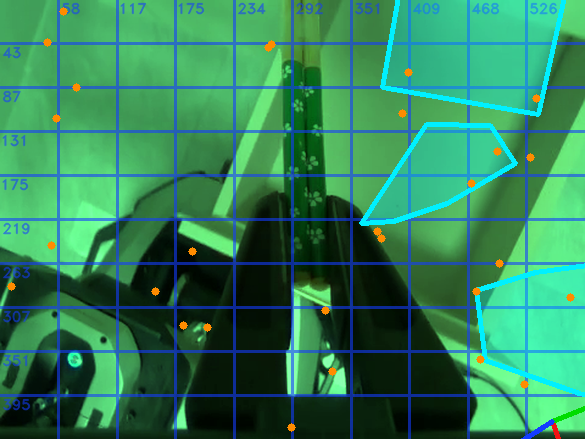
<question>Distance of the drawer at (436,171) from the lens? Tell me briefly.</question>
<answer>596 mm.</answer>
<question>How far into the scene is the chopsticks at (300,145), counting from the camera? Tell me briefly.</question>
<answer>Around 152 mm.</answer>
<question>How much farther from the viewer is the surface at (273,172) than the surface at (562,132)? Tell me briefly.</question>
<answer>It's 179 mm deeper.</answer>
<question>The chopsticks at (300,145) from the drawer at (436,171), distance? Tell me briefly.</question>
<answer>It's about 492 mm.</answer>
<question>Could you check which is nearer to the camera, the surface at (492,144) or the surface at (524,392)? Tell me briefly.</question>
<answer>The nearer one is the surface at (492,144).</answer>
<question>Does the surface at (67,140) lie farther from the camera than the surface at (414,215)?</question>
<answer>Yes</answer>
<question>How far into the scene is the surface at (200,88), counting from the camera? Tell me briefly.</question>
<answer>1030 mm from the camera.</answer>
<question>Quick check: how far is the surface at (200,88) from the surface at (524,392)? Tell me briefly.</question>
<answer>Approximately 1049 mm.</answer>
